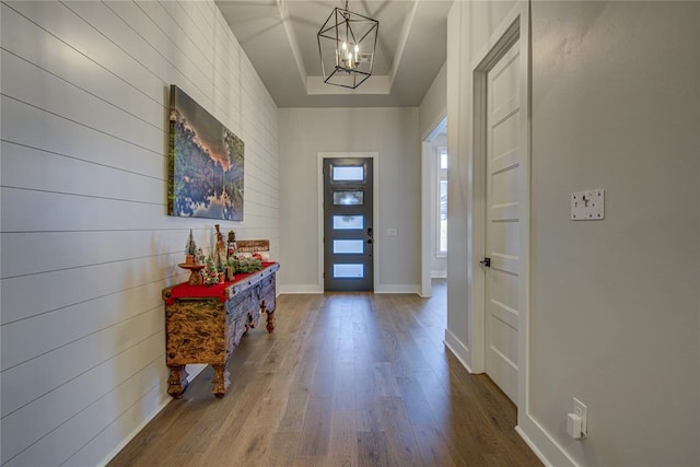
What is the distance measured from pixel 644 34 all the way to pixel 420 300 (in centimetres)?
415

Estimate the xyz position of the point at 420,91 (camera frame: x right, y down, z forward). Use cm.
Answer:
(103, -208, 464)

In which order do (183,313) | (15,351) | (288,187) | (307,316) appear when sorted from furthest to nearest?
1. (288,187)
2. (307,316)
3. (183,313)
4. (15,351)

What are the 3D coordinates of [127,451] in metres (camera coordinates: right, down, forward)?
(-1.12, 1.09, 1.59)

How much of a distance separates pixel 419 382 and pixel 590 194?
1656 mm

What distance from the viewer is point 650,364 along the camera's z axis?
992mm

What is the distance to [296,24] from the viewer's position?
11.6 feet

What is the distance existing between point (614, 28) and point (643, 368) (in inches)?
45.7

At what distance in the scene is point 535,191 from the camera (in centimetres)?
158

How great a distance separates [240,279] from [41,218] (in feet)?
4.18

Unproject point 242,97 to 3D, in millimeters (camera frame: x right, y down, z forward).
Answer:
(-1201, -1511, 3531)

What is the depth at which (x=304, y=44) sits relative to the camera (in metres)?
3.94

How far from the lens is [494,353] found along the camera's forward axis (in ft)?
7.37

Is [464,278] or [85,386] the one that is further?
[464,278]

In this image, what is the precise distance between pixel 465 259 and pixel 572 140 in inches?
54.1

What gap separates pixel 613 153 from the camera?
113cm

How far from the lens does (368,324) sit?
3623mm

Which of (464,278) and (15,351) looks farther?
(464,278)

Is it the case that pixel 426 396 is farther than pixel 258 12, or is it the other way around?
pixel 258 12

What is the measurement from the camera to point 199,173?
237cm

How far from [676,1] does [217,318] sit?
7.82 feet

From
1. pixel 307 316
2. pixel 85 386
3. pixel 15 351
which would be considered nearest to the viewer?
pixel 15 351

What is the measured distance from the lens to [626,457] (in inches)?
42.9
